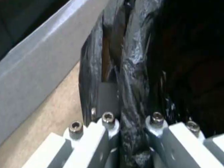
How far away does the surface at (106, 19) sit from the point where this was shot? 0.137 m.
What's the range from the camera to the surface at (47, 50)? 0.508 m.
Does the camera see the surface at (108, 90) from a shorter distance than the surface at (74, 58)? (Y/N) Y.
The surface at (43, 39) to the surface at (74, 58), how far? 0.161 m.
How far is the surface at (16, 167) from me, looking through this camera? 0.471 m.
what is distance of the surface at (43, 39) to the camera 0.487 m.
Camera-to-surface at (7, 109) range? 0.471 m.
